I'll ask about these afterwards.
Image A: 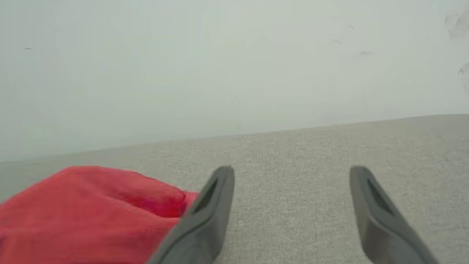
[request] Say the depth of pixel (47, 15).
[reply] Approximately 60.9 cm
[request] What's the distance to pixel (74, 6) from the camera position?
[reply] Approximately 59.4 cm
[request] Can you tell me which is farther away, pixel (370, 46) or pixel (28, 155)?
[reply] Pixel (28, 155)
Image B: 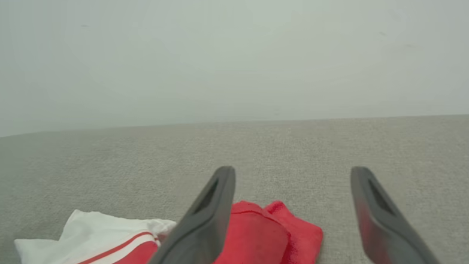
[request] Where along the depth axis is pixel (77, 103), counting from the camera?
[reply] Approximately 78.3 cm
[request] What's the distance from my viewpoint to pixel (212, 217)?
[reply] Approximately 8.2 cm
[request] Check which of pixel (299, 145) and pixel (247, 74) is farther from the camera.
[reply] Pixel (247, 74)
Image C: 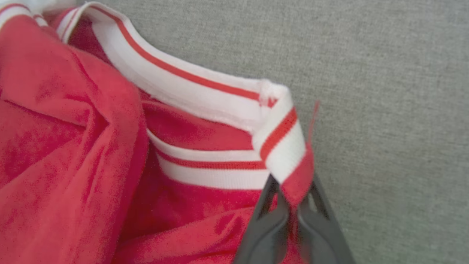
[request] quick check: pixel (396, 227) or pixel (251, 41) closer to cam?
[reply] Pixel (396, 227)
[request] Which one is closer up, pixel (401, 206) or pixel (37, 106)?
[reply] Pixel (401, 206)
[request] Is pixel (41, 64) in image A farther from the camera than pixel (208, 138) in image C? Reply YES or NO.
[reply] YES
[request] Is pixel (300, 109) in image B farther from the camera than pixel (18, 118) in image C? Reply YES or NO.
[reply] YES
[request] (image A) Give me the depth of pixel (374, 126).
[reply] Approximately 40.7 cm
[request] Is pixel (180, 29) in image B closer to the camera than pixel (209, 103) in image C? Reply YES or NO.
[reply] NO
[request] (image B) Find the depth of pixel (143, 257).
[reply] Approximately 20.9 cm
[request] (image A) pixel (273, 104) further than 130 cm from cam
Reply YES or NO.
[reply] NO
